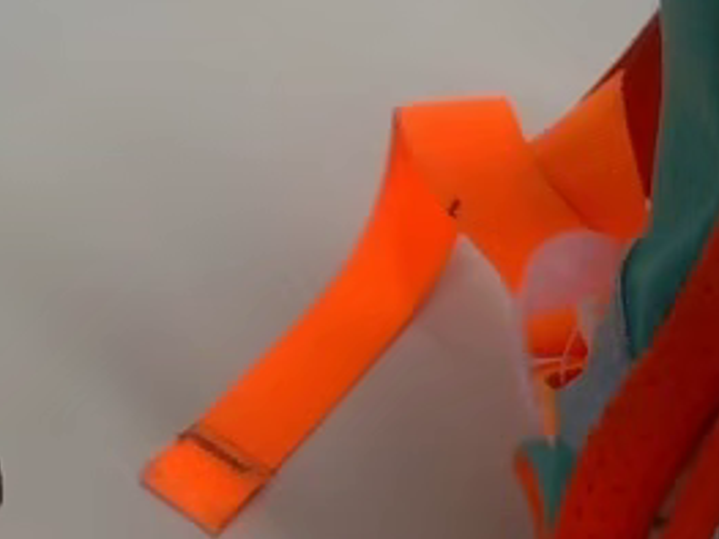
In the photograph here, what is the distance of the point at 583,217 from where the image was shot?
0.762ft

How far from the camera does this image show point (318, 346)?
0.837ft

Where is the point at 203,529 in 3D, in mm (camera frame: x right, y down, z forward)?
(-34, 56, 227)

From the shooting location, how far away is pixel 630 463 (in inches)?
5.13

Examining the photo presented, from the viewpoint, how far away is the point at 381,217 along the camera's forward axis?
26.6cm

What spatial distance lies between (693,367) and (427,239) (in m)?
0.151

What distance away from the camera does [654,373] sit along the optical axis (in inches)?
4.74

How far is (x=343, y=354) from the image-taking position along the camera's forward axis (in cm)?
25.4

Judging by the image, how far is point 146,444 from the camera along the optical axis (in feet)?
0.799

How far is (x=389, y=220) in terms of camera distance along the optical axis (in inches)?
10.46

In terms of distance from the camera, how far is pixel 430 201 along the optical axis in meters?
0.259

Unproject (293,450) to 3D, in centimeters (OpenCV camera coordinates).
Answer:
(-1.5, 4.1, 23.9)

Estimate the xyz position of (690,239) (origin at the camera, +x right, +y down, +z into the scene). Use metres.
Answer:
(0.036, -0.003, 0.122)
